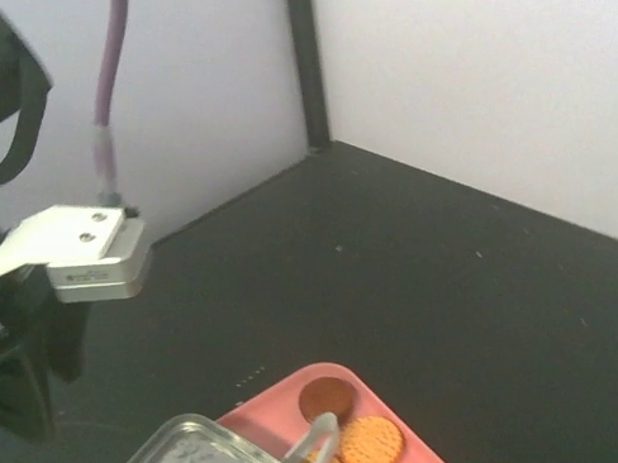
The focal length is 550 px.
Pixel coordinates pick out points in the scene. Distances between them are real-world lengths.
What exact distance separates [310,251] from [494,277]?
208 mm

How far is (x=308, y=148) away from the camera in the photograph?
919 millimetres

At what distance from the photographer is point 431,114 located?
72.2cm

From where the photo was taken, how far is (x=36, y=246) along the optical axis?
27.6cm

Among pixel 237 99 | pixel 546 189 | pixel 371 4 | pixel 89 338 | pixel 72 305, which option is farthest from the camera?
pixel 237 99

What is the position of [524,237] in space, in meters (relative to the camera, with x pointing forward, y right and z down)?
(0.603, 0.243, 0.006)

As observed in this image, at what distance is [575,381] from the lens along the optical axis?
0.436 meters

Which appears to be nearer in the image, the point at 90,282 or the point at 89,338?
the point at 90,282

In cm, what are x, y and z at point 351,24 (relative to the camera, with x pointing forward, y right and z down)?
(75.5, 5.9, -28.1)

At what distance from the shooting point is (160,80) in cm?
70.5

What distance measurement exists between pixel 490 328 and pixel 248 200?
0.380m

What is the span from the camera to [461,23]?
0.627 metres

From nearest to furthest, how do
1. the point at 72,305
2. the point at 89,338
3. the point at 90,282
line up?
the point at 90,282 → the point at 72,305 → the point at 89,338

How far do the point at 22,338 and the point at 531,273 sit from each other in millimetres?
465

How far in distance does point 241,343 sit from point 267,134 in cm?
41.0

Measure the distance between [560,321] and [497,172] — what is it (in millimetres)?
250

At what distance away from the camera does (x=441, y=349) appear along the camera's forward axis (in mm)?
487

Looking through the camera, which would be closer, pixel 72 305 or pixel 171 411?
pixel 72 305

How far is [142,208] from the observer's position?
0.752 meters

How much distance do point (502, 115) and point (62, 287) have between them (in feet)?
1.747

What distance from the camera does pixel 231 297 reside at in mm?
590

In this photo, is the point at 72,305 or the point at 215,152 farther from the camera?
the point at 215,152

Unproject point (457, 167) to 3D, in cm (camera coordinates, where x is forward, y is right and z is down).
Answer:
(73.0, 20.1, -8.6)
